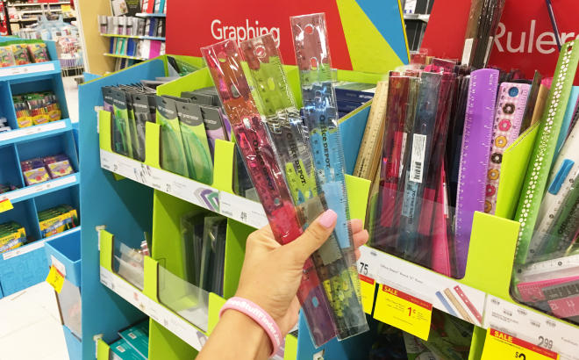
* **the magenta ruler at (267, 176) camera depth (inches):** 25.0
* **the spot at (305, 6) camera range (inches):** 40.7
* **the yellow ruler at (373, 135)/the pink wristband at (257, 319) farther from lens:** yellow ruler
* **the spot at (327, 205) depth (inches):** 25.2
